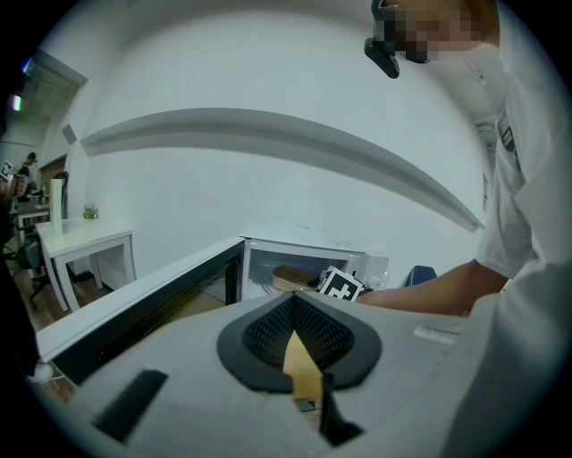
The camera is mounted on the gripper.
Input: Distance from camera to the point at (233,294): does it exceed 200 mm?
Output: yes
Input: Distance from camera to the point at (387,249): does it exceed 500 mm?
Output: yes
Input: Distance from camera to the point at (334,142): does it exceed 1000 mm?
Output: no
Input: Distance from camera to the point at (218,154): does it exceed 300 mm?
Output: yes
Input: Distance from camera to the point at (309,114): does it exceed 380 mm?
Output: yes
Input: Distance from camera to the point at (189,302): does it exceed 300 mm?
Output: no
